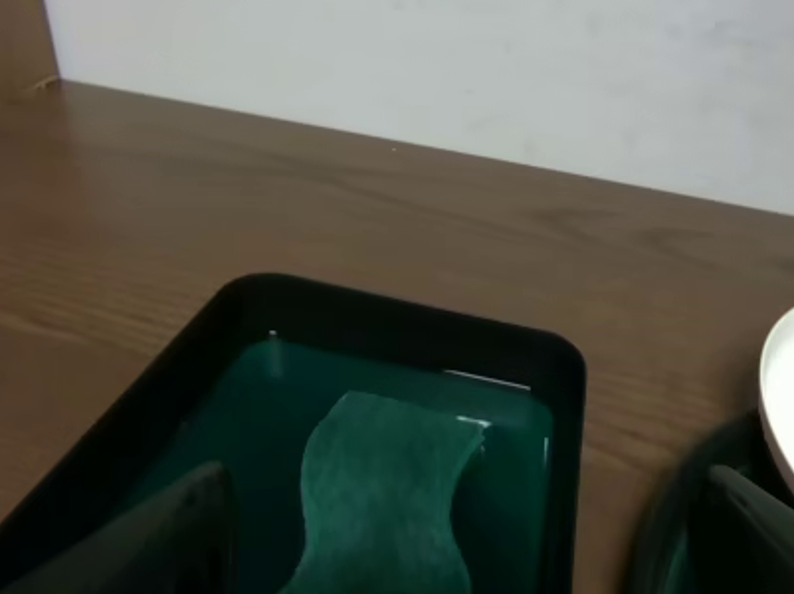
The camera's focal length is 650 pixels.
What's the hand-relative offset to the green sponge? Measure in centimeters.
2.9 cm to the left, 12.0 cm down, 8.2 cm forward
